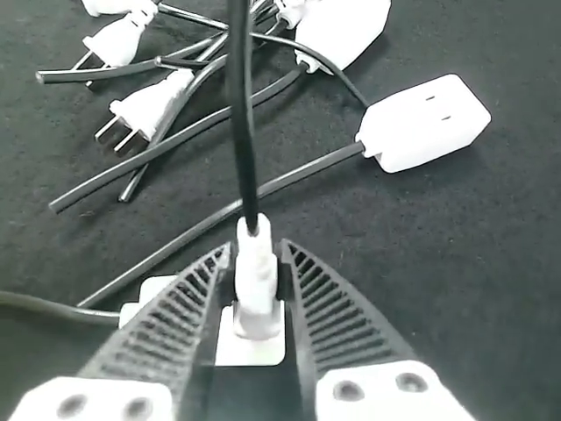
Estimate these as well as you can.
the white socket at (424, 122) depth (from camera): 16.9 cm
depth of the table at (491, 289): 15.8 cm
viewer distance to the white plug at (256, 303): 12.0 cm
pixel (76, 67) to pixel (343, 367) depth separation: 11.5 cm
measured distance the white plug at (256, 303) to the white socket at (424, 122): 10.6 cm
pixel (450, 231) depth estimate: 16.8 cm
